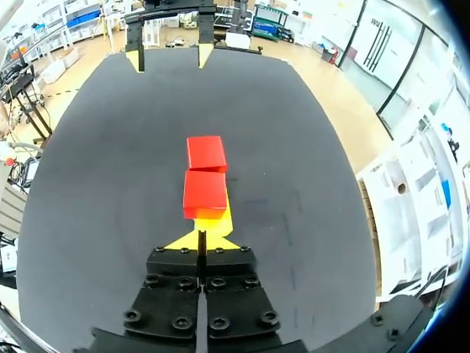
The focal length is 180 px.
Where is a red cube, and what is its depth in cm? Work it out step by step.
Pixel: (206, 156)
Opposite edges: (187, 155), (223, 153)
Size in pixels = √((223 - 187)² + (155 - 153)²) = 36 px
True size ≈ 2.9 cm
Distance = focal length · true size / size in pixels = 180 · 2.9 / 36 = 14.5 cm
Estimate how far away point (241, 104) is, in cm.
36.3
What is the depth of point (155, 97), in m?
0.35
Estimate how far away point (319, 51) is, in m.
3.17
